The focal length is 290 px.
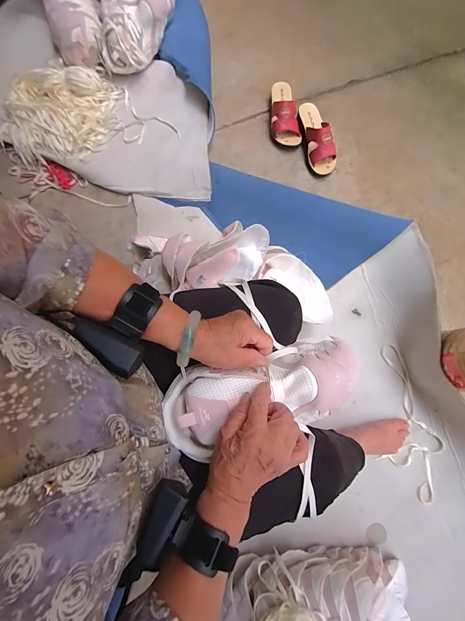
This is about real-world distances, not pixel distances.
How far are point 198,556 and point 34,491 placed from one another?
0.169 metres

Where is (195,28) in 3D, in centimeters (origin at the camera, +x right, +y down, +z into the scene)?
(-12.1, -90.1, 96.9)

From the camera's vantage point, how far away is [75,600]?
180 mm

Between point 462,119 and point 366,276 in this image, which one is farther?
point 462,119

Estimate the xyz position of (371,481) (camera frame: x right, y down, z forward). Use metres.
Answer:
(0.345, 0.426, 0.688)

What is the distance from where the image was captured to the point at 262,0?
3.373 ft

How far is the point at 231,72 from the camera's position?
98.7 cm

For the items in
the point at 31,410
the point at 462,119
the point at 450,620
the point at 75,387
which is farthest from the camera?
the point at 462,119

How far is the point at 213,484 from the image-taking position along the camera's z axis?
294 millimetres

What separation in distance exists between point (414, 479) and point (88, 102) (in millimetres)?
1428

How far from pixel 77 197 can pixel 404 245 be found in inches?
38.65

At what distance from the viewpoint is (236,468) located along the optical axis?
0.294 meters

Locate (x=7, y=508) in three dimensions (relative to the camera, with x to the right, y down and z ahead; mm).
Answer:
(-131, 116, 162)

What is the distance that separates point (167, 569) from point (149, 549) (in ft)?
0.082

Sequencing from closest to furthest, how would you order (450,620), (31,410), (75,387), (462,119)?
(31,410), (75,387), (450,620), (462,119)

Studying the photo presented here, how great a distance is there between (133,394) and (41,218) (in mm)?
196

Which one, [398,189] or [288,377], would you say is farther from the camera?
[398,189]

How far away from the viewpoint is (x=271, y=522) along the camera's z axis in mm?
371

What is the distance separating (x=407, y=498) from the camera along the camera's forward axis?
2.263ft

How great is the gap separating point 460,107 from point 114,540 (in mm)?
1364

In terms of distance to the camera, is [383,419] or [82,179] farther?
[82,179]

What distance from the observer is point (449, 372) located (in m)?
0.618

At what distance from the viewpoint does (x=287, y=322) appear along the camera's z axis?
0.395 meters
